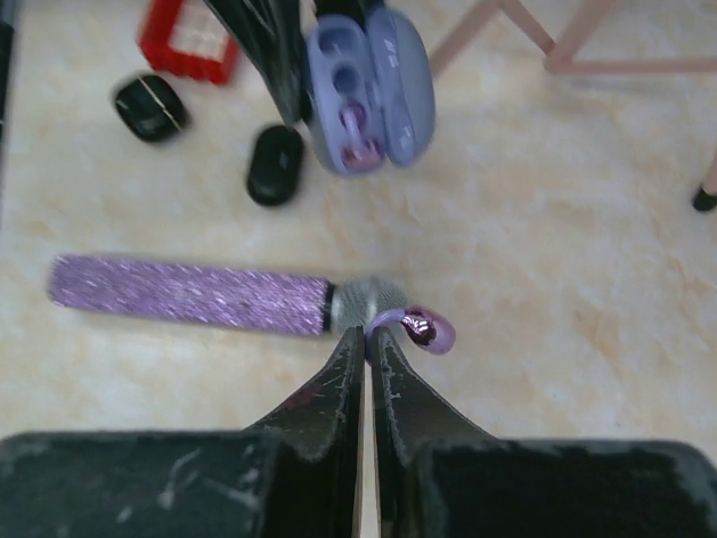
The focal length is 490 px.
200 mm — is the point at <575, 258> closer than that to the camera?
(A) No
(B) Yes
A
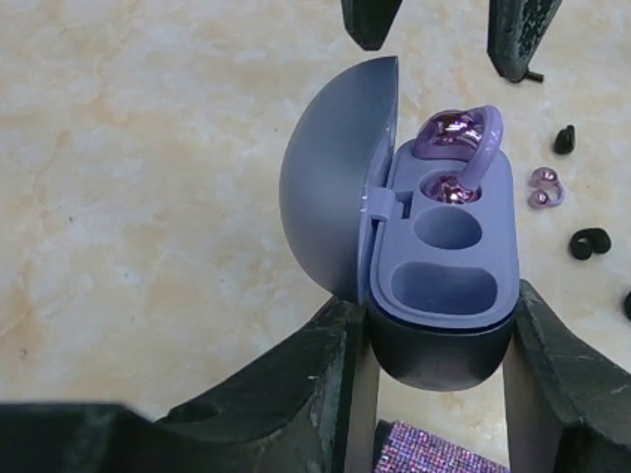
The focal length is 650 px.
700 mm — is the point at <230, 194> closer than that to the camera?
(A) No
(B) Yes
B
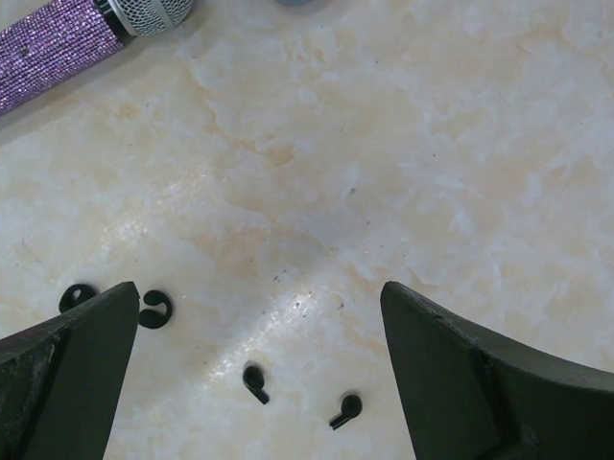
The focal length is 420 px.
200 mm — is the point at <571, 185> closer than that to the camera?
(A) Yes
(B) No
B
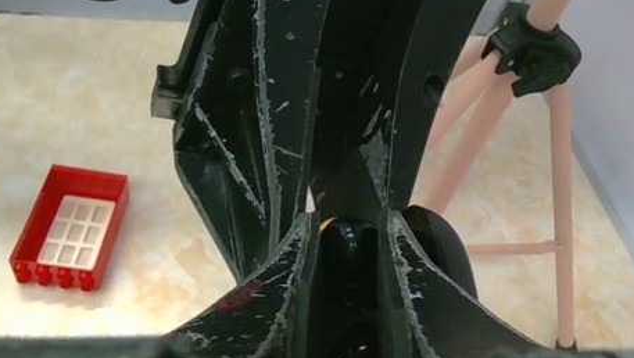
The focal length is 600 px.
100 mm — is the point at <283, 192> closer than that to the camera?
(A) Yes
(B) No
B
